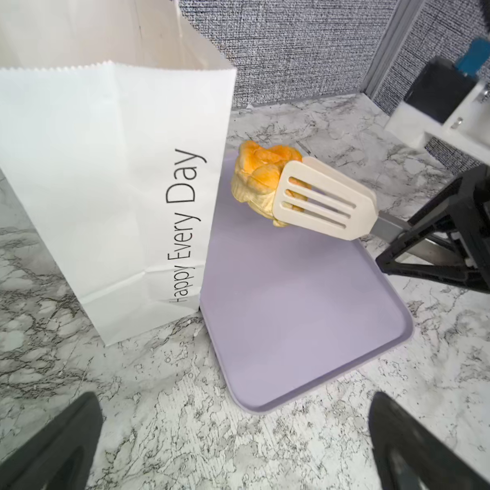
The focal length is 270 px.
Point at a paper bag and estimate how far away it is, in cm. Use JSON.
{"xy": [104, 170], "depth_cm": 14.8}
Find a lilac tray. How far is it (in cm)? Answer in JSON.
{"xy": [295, 305], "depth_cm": 36.5}
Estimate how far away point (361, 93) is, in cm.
72.4
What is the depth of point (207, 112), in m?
0.142
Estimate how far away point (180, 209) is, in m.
0.194
